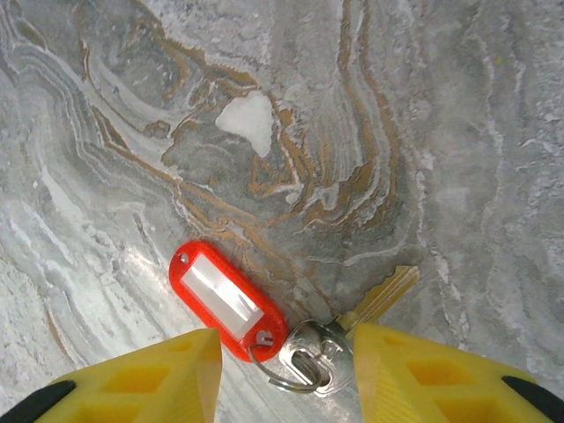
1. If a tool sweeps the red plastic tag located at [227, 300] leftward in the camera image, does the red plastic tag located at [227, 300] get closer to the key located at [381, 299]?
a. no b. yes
a
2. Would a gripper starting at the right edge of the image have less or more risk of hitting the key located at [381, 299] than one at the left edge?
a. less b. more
b
